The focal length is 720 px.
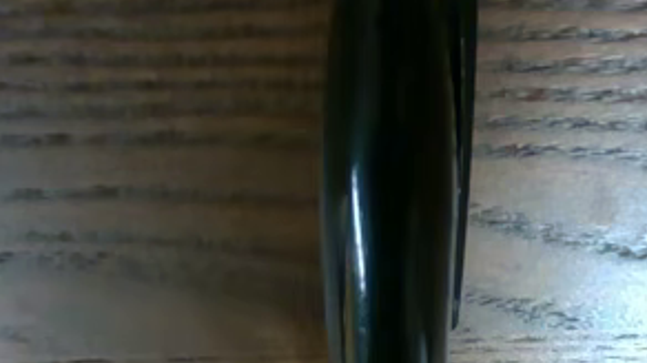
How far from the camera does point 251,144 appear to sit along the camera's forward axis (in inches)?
2.95

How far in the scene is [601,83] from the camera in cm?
6.8

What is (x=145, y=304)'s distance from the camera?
0.085 metres

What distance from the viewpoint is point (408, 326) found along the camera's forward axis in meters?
0.070

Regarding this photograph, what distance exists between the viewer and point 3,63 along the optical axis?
0.074 m

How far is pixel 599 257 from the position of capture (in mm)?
76

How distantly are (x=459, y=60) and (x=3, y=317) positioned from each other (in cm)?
6.2

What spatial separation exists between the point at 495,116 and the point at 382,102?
14 mm

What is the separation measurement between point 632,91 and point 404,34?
24mm

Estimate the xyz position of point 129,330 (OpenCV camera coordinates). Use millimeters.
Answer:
(-23, 18, 87)

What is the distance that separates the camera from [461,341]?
8.3 centimetres

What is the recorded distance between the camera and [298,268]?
0.081m

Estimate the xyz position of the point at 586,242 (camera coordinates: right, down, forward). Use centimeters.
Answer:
(2.9, 0.7, 7.5)

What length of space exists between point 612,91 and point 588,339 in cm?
3.0

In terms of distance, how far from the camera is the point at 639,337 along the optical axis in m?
0.080

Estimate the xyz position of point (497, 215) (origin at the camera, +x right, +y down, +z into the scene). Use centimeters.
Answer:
(1.9, 0.4, 7.5)
